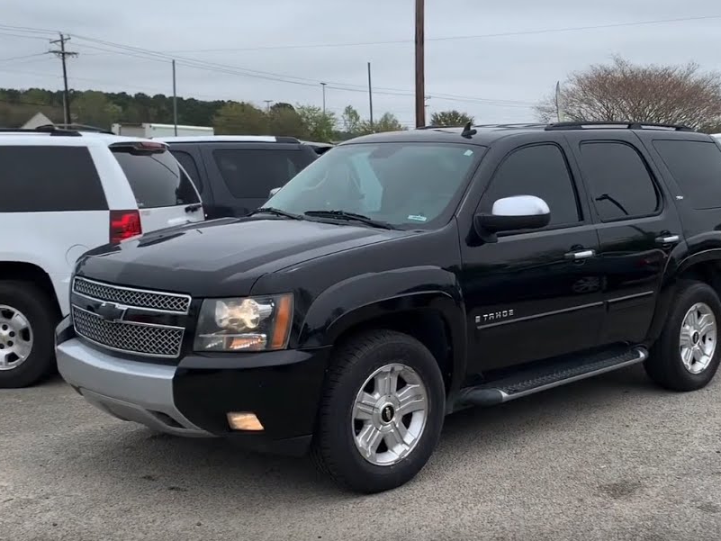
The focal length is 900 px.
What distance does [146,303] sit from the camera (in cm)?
421

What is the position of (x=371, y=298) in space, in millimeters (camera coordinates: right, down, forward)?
(51, 128, 4152)

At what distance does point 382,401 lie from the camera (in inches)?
168

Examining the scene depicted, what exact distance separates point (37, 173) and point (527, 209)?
3.72m

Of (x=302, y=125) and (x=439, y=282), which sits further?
(x=302, y=125)

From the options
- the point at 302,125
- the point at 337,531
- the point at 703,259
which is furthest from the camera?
the point at 302,125

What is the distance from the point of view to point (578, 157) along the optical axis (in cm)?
552

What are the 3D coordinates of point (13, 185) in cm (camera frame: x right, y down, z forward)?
(-242, -60, 653)

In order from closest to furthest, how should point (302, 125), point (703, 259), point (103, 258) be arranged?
point (103, 258) → point (703, 259) → point (302, 125)

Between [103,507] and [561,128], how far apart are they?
133 inches

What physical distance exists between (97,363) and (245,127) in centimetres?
4671

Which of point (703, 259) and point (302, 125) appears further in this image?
point (302, 125)

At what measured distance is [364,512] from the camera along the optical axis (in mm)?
4102

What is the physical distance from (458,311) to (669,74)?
4227 cm

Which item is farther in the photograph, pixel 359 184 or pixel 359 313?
pixel 359 184

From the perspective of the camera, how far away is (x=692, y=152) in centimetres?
638

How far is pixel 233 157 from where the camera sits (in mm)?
9658

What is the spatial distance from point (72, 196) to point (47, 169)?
0.89 feet

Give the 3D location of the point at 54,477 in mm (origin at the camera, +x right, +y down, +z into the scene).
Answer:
(-1539, 1044, 4734)

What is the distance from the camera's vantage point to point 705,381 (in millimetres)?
6116

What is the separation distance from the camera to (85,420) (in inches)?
224

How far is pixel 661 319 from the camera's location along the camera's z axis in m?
5.77

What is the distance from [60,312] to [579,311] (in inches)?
141
